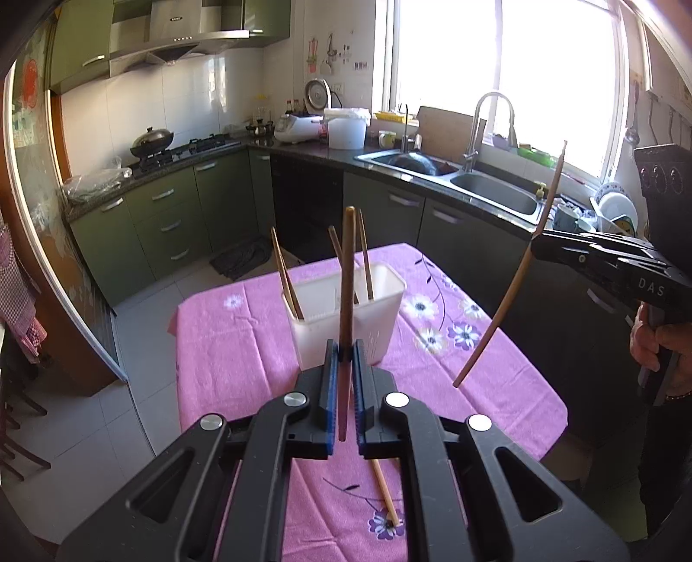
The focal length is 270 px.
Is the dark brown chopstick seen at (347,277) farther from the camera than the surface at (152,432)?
No.
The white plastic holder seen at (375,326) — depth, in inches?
Roughly 13.3 in from the viewpoint.
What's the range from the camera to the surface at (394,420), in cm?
Its depth is about 7.4 cm.
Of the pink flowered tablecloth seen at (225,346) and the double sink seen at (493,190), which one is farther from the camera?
The double sink is farther.
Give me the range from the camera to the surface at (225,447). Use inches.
It's about 2.4 in away.
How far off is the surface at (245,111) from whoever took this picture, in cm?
The camera is 182.1 cm from the surface at (245,111).
